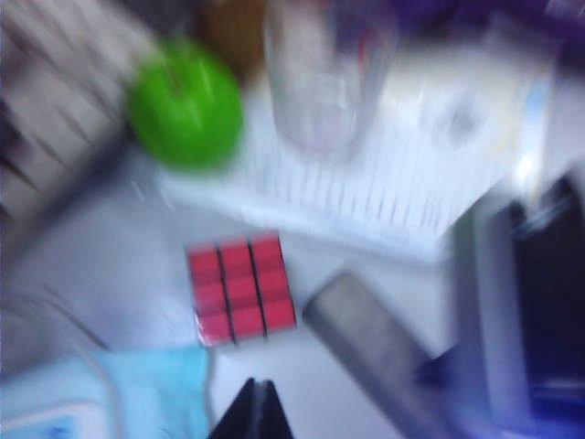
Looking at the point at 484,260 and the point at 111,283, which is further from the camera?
the point at 111,283

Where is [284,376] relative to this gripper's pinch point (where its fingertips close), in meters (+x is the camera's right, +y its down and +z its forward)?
(-0.002, 0.071, 0.195)

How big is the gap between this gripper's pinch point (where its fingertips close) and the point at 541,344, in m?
0.072

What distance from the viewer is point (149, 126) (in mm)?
274

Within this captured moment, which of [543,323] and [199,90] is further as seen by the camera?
[199,90]

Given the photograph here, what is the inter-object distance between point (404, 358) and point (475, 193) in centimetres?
14.8

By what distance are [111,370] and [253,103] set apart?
221mm

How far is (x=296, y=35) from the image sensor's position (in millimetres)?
294

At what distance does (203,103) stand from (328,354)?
0.193 metres

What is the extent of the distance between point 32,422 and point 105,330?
7.0 cm

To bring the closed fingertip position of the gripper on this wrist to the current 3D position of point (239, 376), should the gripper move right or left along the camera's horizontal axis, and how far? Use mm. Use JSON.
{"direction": "left", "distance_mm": 33}

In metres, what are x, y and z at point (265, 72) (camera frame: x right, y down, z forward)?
(-0.027, -0.117, 0.329)

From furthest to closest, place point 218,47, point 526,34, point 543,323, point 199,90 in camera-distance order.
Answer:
point 526,34 > point 218,47 > point 199,90 > point 543,323

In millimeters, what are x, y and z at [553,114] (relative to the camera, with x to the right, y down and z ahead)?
(223, -93, 368)

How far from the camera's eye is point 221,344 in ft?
0.807

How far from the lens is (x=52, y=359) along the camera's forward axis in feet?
0.910

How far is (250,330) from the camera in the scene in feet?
0.794

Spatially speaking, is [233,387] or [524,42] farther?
[524,42]

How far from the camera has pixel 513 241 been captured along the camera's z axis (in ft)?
0.384

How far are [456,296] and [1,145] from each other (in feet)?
0.995

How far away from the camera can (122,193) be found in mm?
322

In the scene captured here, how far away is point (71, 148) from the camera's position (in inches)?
11.45

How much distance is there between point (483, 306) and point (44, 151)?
0.294 m

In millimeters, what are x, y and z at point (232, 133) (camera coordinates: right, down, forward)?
(-48, -62, 293)

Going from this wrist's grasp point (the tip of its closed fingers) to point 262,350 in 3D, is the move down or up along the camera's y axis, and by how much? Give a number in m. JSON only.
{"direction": "down", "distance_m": 0.054}

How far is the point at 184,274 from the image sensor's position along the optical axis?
1.006 feet

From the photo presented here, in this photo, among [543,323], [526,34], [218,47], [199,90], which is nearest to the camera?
[543,323]
